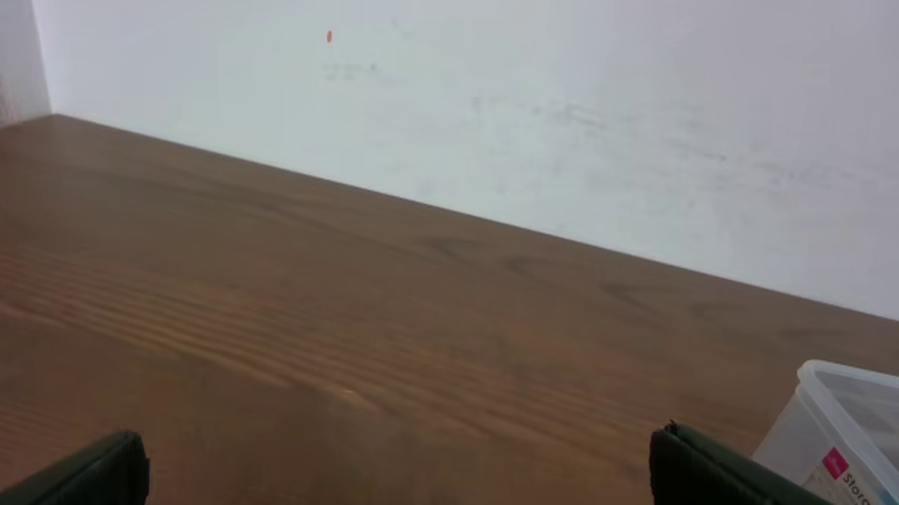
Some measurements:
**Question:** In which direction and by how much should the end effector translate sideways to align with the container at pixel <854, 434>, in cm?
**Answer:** 21.9cm to the right

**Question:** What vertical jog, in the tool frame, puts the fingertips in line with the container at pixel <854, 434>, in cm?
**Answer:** 10.6cm down

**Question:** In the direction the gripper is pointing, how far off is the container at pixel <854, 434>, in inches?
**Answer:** 4.5in

